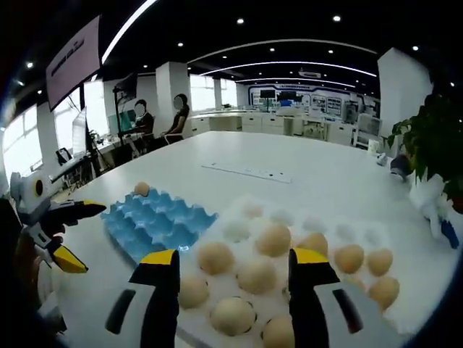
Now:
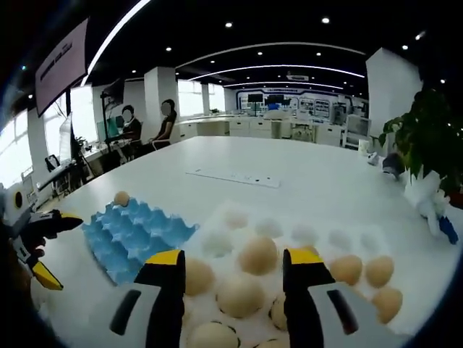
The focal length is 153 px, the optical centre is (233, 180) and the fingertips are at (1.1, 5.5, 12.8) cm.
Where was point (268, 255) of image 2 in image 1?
[282, 241]
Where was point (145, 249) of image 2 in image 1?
[168, 235]
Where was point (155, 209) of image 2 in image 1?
[176, 199]
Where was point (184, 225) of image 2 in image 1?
[205, 213]
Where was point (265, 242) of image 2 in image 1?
[278, 230]
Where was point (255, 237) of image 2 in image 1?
[269, 225]
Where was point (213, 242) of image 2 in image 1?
[232, 229]
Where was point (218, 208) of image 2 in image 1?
[235, 200]
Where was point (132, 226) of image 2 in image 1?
[154, 214]
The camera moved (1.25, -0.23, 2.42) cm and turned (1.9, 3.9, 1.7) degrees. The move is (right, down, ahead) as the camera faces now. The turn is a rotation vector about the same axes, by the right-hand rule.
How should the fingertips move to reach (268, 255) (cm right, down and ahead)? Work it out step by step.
Match in image 1: (282, 241)
Lens distortion: too large to triangulate
Depth ≈ 14.0 cm
Right of the camera ≈ 3.6 cm
Down from the camera ≈ 7.7 cm
Offset = (right, down, depth) - fingertips = (3.6, 7.7, 14.0) - (1.1, 5.5, 12.8) = (2.5, 2.2, 1.2) cm
Would the fingertips close on that exact spot? no
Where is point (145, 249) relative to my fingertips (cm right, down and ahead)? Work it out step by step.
Match in image 1: (168, 235)
Lens distortion: too large to triangulate
Depth ≈ 17.0 cm
Right of the camera ≈ -12.3 cm
Down from the camera ≈ 9.7 cm
Offset = (right, down, depth) - fingertips = (-12.3, 9.7, 17.0) - (1.1, 5.5, 12.8) = (-13.4, 4.2, 4.2) cm
Would the fingertips close on that exact spot? no
